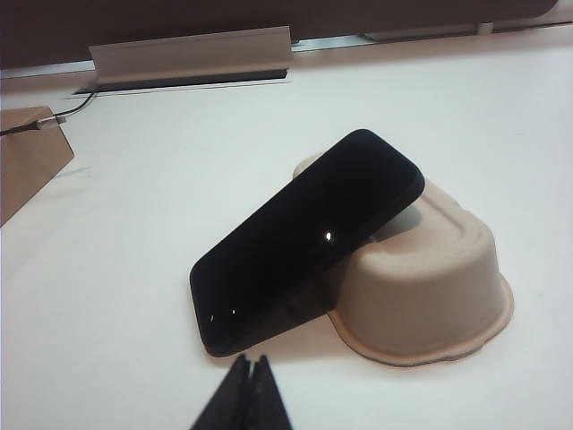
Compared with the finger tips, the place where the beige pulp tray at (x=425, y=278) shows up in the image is higher.
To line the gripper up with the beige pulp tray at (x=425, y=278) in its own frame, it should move 0.077 m to the right and 0.058 m down.
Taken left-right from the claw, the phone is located 0.014 m to the right.
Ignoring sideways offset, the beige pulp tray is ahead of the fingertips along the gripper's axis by 0.103 m.
